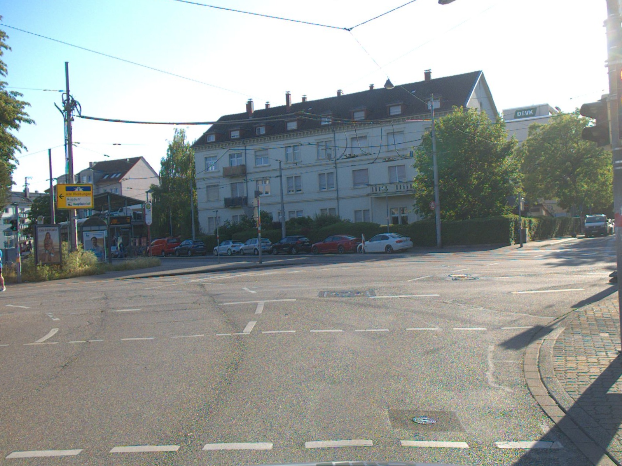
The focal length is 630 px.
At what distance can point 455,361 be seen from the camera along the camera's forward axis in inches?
277

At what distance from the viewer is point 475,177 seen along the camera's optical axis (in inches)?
1895

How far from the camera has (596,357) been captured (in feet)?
22.5

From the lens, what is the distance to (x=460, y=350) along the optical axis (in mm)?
7717

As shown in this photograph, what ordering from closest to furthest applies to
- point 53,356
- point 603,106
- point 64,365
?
point 603,106 < point 64,365 < point 53,356

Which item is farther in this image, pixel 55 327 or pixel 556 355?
pixel 55 327

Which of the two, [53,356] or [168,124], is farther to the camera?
[168,124]

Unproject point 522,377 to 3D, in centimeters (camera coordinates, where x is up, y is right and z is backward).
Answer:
(-142, 218, -640)

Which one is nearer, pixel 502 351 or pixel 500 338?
pixel 502 351

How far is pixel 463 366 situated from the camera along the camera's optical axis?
22.6ft

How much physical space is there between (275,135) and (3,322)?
64.2 m

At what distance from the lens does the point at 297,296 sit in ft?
44.5

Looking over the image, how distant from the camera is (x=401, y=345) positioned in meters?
8.07

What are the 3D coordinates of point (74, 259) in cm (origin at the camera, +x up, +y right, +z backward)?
(-126, -1192, -3214)

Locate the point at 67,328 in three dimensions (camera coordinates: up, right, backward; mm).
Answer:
(-1555, -4148, -10850)

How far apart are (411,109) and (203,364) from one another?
63272 mm

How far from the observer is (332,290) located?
14.8 metres

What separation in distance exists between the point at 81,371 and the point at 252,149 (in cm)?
7135

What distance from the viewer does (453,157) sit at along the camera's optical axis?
46977 millimetres

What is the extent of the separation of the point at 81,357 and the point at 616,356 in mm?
6469

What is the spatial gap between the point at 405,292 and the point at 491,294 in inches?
71.9

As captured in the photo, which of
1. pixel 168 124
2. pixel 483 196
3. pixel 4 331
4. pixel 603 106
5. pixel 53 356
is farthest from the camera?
pixel 483 196

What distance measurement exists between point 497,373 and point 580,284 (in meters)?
8.52
